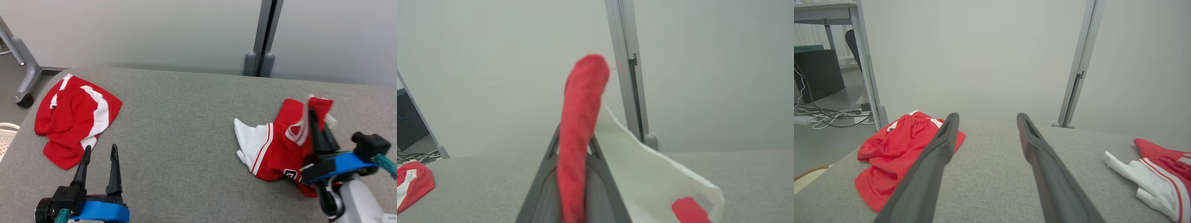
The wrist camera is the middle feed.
Question: I need to know which of the spot at x=467, y=18 and the spot at x=522, y=141 is farther from the camera.
Options: the spot at x=522, y=141 | the spot at x=467, y=18
Answer: the spot at x=522, y=141

Question: How far does the camera sit from the spot at x=732, y=167?
Options: 17 inches | 12 inches
Answer: 12 inches

Question: Find the depth of the spot at x=503, y=147.
Options: 68 inches | 17 inches | 138 inches | 34 inches
Answer: 34 inches

